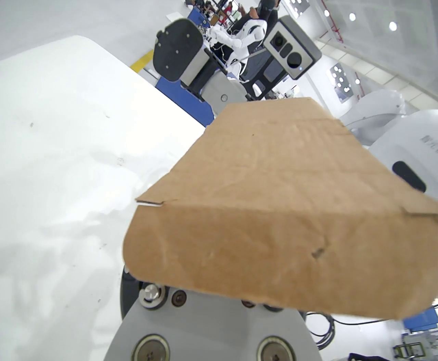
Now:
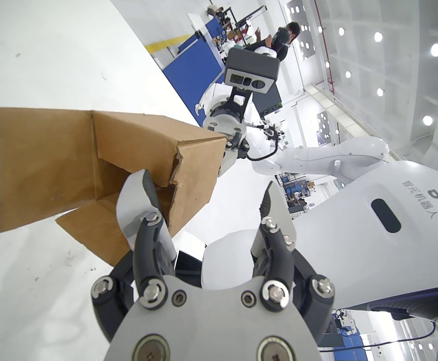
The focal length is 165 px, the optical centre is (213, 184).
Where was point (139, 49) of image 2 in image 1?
[129, 75]
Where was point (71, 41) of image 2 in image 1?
[69, 95]
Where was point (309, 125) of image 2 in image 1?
[324, 83]
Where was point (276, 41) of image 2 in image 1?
[262, 9]
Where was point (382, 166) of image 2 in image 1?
[399, 122]
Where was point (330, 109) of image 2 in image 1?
[343, 59]
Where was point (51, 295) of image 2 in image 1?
[112, 311]
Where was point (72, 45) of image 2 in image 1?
[72, 98]
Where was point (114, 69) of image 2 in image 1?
[113, 105]
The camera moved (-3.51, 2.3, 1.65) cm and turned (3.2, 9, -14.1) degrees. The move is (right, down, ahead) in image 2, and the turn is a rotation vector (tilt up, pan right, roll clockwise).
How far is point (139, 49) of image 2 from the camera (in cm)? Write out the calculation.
In image 1: (129, 75)
Lens distortion: too large to triangulate
Estimated depth ≈ 51.2 cm
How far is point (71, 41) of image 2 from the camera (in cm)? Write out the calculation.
In image 1: (69, 95)
Lens distortion: too large to triangulate
Estimated depth ≈ 30.6 cm
